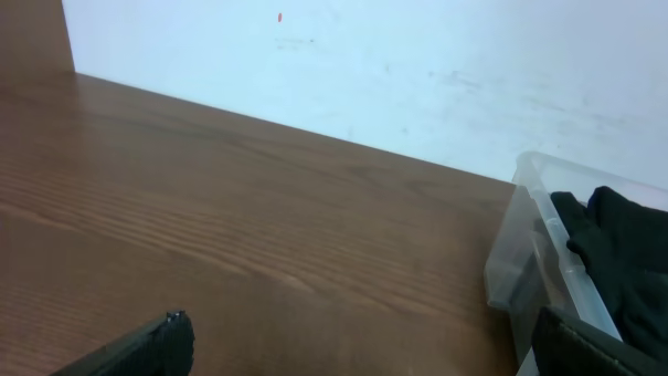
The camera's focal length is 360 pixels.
the black garment at (638, 244) lateral offset from jaws	20.2 cm right
tool tip to the container at (536, 277) along axis	14.6 cm
fingers to the black garment at (638, 244) forward along the approach axis	14.3 cm
